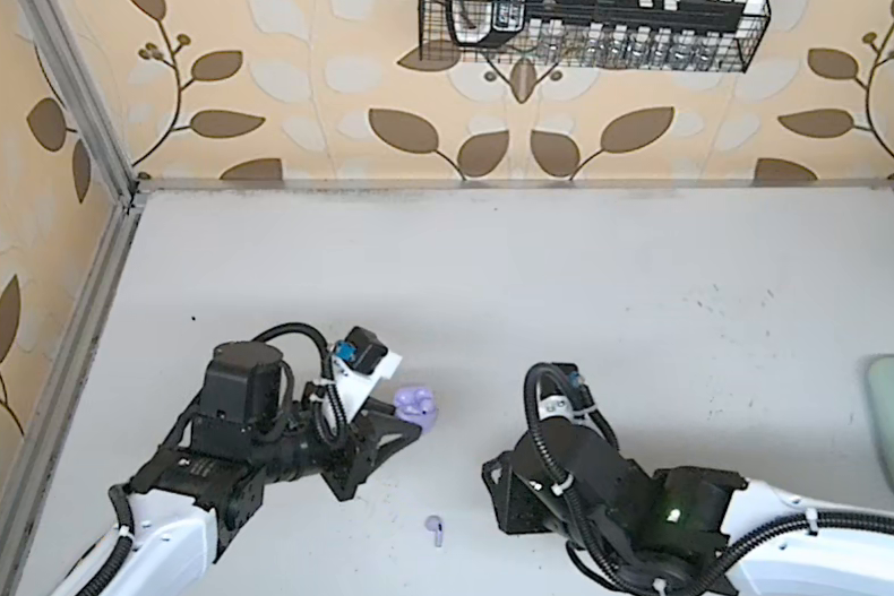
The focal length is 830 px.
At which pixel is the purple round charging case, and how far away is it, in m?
(415, 403), 0.820 m
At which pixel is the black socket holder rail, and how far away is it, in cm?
(648, 16), 84.0 cm
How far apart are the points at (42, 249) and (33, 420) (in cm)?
21.5
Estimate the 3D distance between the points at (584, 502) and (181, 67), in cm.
82.0
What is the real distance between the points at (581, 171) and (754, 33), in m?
0.423
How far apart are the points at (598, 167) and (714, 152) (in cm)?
16.9
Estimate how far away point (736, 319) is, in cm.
109.0
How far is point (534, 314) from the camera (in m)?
1.092
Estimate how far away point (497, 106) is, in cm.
115.4
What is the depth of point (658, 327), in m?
1.064
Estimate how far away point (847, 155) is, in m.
1.217
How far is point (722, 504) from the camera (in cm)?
57.1
